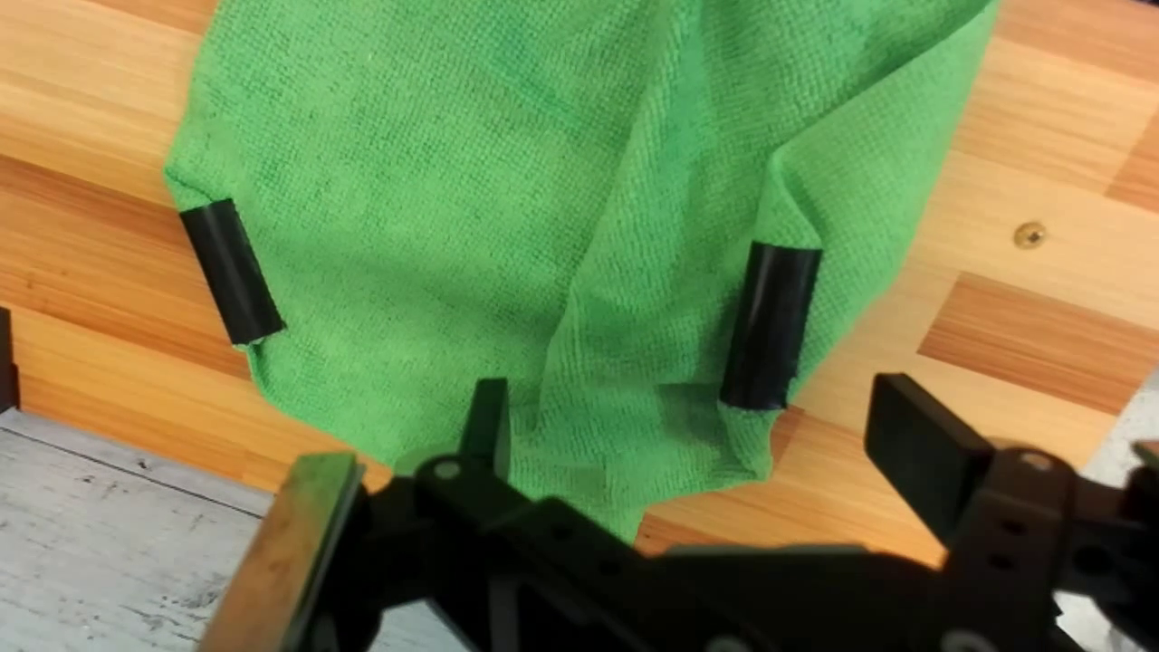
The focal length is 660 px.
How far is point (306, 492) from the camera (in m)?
0.103
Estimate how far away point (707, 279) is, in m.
0.202
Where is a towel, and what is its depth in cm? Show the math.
Position in the image: (407, 227)
Edge pixels: (204, 271), (897, 271)
Apparent size = 897 - 204 = 693 px
Actual size ≈ 21.8 cm
Distance = focal length × actual size / apparent size = 660 × 21.8 / 693 = 20.8 cm
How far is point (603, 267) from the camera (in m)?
0.199
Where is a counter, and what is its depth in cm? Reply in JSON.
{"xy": [1042, 345], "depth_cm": 20.1}
